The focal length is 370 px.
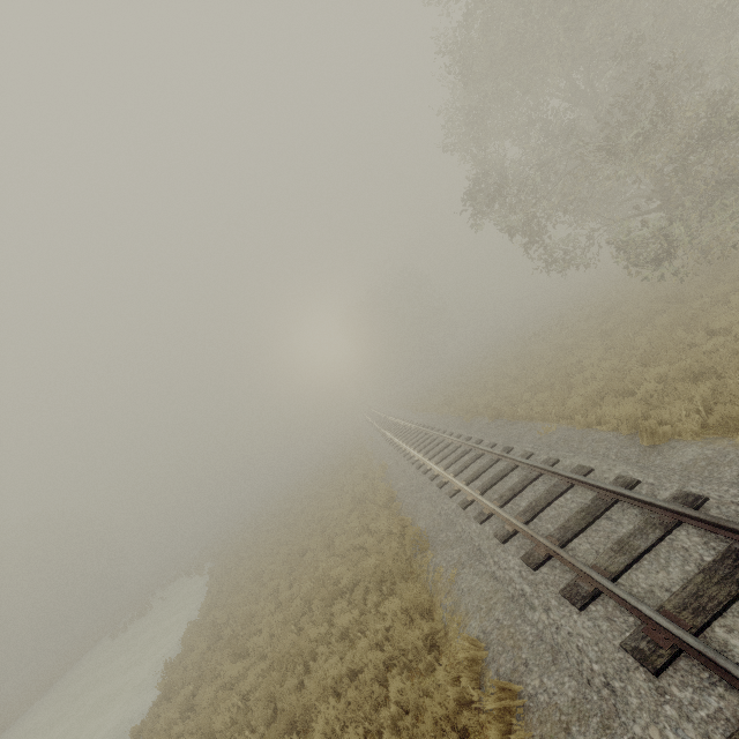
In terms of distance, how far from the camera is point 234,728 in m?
8.33

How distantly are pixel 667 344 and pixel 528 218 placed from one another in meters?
9.80

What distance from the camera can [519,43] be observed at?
49.5ft

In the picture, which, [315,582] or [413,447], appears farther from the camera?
[413,447]

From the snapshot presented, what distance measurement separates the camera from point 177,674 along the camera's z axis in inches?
530

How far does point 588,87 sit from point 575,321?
1274 cm

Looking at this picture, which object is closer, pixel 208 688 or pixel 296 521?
pixel 208 688

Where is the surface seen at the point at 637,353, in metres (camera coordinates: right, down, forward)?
(9.26, -0.54, 12.74)

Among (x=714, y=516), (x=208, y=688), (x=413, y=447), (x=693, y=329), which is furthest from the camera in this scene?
(x=413, y=447)

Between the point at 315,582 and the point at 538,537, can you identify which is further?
the point at 315,582

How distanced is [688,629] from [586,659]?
4.00ft

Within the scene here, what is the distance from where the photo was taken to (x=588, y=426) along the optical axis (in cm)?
1037

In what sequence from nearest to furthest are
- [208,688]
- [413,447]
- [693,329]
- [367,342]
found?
[208,688] → [693,329] → [413,447] → [367,342]

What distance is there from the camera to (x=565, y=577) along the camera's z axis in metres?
5.76

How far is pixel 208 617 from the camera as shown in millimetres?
16766

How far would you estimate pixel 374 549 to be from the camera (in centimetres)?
1216

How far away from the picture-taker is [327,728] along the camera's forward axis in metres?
6.44

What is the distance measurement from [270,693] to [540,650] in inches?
269

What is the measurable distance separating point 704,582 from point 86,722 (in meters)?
27.0

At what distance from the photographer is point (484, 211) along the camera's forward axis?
1831 cm
